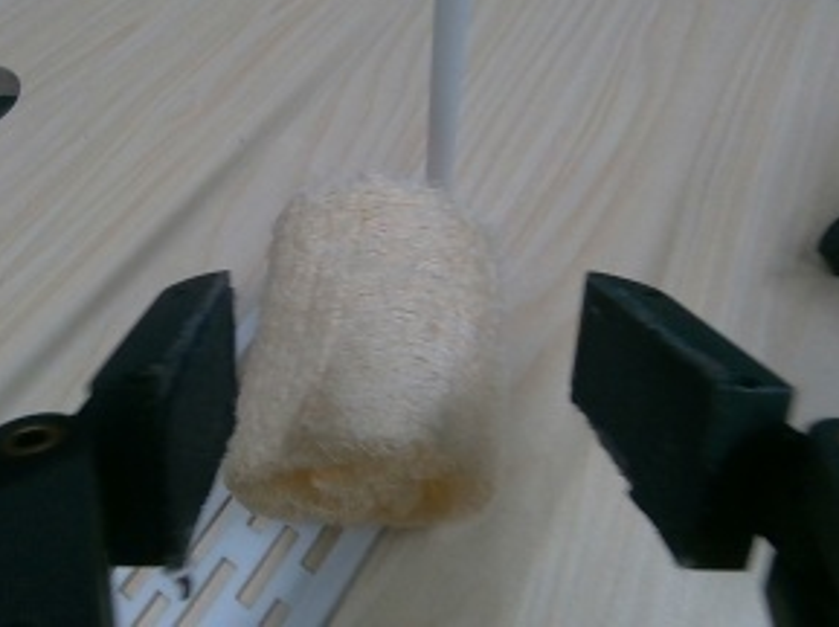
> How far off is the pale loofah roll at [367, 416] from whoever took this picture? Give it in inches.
~5.0 inches
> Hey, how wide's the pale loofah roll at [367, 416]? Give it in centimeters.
~5.4 centimeters
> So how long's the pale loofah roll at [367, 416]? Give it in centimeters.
~8.2 centimeters
